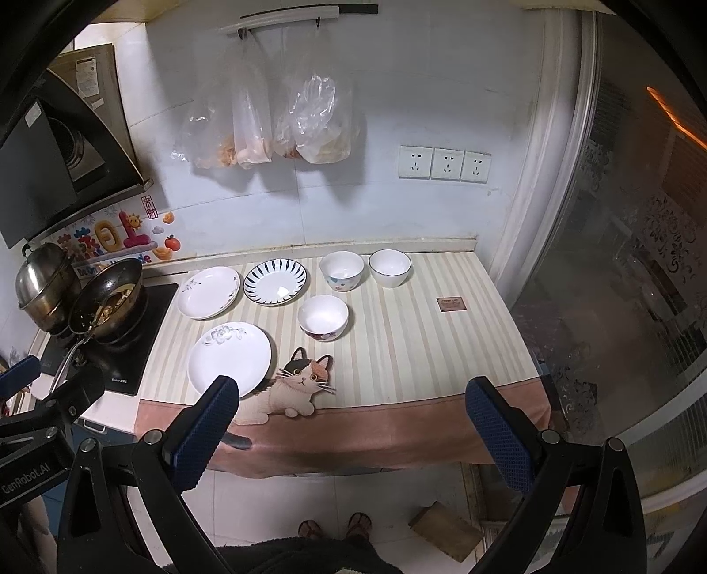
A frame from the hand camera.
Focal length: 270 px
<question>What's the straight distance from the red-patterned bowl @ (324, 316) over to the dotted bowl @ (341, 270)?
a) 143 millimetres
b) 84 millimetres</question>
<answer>a</answer>
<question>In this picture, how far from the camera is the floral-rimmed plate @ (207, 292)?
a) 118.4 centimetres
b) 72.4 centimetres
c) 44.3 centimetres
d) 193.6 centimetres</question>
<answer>b</answer>
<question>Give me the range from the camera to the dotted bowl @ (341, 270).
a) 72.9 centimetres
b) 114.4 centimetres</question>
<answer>a</answer>
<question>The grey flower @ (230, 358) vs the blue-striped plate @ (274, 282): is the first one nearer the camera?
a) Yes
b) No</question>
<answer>a</answer>
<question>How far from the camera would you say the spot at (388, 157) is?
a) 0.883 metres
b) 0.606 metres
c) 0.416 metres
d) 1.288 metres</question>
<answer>b</answer>
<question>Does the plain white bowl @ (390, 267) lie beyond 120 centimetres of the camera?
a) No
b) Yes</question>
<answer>a</answer>
